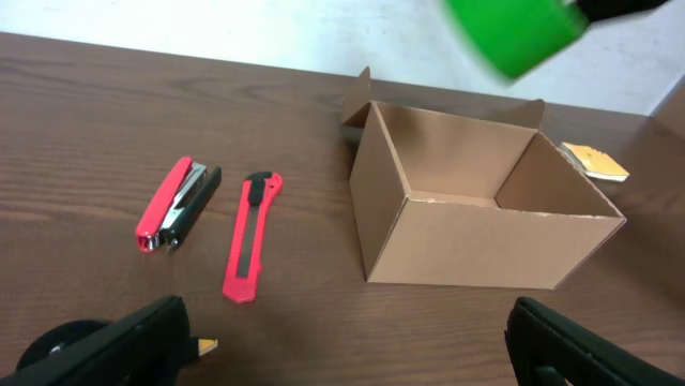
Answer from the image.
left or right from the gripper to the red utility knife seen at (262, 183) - left
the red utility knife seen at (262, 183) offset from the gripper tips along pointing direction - 24.0 centimetres
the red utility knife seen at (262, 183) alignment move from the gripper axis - left: 8.1 centimetres and down: 6.9 centimetres
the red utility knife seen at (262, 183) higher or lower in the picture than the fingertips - higher
